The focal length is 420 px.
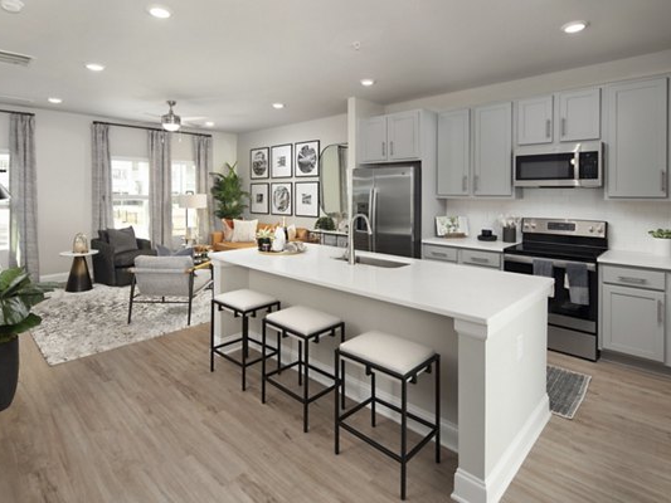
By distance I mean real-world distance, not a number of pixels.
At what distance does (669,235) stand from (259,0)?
3.76 m

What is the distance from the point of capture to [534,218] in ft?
14.8

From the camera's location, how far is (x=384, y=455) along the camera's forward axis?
7.60ft

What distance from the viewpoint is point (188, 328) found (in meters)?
4.41

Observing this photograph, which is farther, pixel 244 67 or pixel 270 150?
pixel 270 150

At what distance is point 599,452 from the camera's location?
2.38 meters

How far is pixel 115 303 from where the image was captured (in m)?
5.31

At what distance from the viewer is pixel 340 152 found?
6664mm

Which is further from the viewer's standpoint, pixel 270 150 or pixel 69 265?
pixel 270 150

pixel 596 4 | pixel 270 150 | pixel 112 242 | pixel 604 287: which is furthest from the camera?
pixel 270 150

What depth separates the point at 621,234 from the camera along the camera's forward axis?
13.3 feet

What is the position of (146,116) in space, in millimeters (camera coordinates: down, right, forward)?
(-2164, -3024, 6666)

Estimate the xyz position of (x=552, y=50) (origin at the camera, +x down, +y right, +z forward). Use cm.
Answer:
(-175, 189, 373)

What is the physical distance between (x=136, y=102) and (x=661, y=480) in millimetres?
6447

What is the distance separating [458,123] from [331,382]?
3.22 meters

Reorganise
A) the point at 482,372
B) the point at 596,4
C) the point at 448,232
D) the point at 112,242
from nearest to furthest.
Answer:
the point at 482,372 → the point at 596,4 → the point at 448,232 → the point at 112,242

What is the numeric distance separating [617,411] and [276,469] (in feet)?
7.41

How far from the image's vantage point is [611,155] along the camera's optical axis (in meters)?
3.75

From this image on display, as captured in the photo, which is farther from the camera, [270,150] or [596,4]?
[270,150]

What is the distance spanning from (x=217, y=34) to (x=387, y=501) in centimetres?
343

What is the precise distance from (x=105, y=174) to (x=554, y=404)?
273 inches

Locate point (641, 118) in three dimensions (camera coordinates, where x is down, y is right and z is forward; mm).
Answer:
(-1104, 2541, 3573)

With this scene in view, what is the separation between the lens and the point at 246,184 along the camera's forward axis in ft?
28.4
